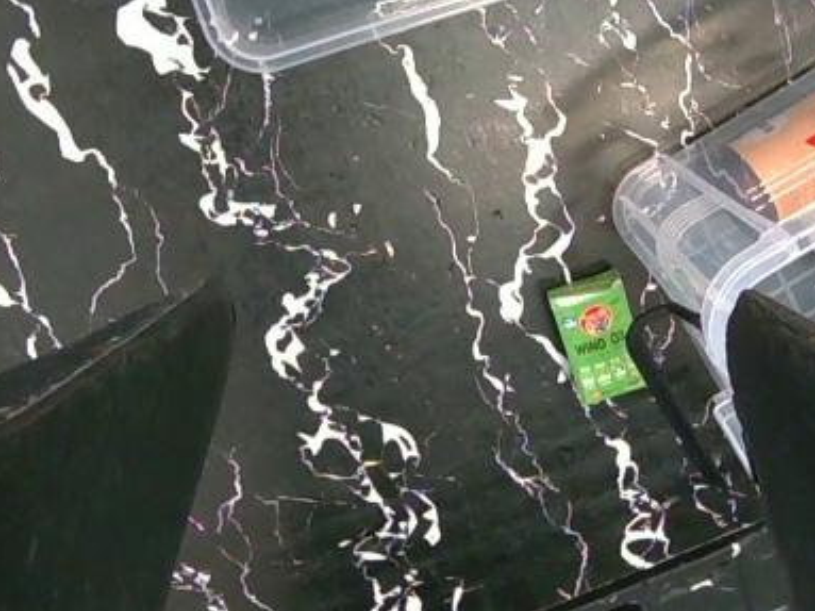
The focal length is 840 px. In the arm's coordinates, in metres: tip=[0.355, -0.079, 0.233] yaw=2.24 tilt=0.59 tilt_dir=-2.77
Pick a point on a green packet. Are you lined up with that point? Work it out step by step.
Green packet: pixel (592, 311)
Spot straight below the gripper: (383, 81)
Error right in the image: about 0.090 m
Error up in the image: about -0.103 m
Image right, in the arm's axes = (cos(yaw), sin(yaw)) = (cos(2.24), sin(2.24)) = (-0.620, 0.784)
Image up, in the arm's axes = (-sin(yaw), cos(yaw)) = (-0.784, -0.620)
Move = error right * image right + error up * image up = 0.090 * (-0.620, 0.784) + (-0.103) * (-0.784, -0.620) = (0.025, 0.134) m
New position = tip + move = (0.355, -0.079) + (0.025, 0.134) = (0.380, 0.055) m
Distance to move = sqrt(0.025^2 + 0.134^2) = 0.136 m
Lined up (within 0.02 m)? 0.136 >= 0.02, so no
